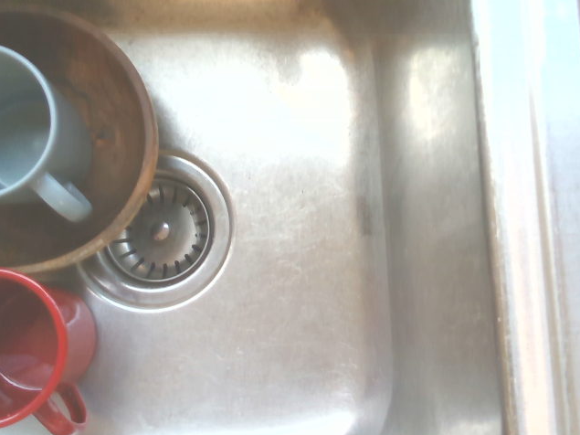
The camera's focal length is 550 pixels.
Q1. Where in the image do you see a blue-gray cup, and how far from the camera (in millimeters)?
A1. (35, 136), 387 mm

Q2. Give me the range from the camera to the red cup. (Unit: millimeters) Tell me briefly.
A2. 393 mm from the camera.

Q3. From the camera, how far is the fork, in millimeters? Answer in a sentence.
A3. I'd need a view that shows the fork, and this one doesn't.

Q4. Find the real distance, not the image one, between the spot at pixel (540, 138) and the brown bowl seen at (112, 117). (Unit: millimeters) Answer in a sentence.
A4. My estimate is 285 mm.

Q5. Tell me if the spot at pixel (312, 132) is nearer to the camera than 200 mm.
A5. No

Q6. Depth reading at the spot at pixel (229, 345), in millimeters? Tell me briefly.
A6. 397 mm from the camera.

